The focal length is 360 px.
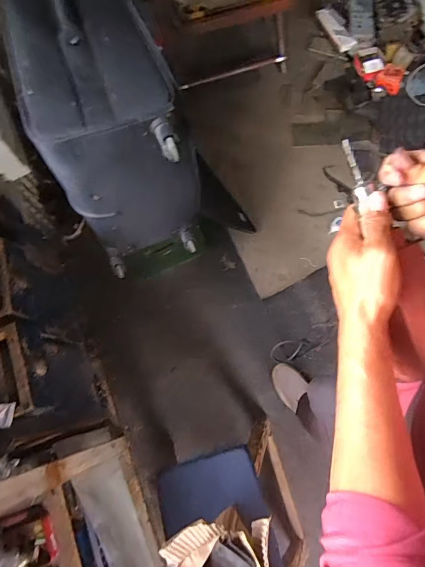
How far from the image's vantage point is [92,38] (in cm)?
64.9

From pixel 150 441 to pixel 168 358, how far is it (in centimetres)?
26.0

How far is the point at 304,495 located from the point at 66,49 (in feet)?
4.071

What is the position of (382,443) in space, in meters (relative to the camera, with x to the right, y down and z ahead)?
(0.130, 0.122, 0.278)

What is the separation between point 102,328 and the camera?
49.25 inches

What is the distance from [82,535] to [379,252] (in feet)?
3.277

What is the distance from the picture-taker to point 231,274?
131.8 cm

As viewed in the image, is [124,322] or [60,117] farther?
[124,322]

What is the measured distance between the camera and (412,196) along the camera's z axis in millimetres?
333

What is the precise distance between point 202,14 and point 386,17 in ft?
2.414

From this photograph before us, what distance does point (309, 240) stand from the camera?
1342 millimetres

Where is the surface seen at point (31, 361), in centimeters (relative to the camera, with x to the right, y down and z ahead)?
(-38.4, 16.5, 79.3)

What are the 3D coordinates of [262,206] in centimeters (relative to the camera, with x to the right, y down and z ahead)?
(19.4, -29.7, 138.6)

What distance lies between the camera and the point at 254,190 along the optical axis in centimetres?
140.7

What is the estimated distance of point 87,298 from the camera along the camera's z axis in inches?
49.23

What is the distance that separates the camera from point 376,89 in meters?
1.398

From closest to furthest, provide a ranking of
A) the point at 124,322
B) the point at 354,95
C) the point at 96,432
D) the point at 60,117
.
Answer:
1. the point at 60,117
2. the point at 96,432
3. the point at 124,322
4. the point at 354,95

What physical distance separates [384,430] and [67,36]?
0.774 metres

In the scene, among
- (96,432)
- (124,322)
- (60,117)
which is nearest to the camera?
(60,117)

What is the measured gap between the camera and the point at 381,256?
31.8 cm

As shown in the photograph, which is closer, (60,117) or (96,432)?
(60,117)

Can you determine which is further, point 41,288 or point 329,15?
point 329,15

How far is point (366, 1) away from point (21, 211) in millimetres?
1513
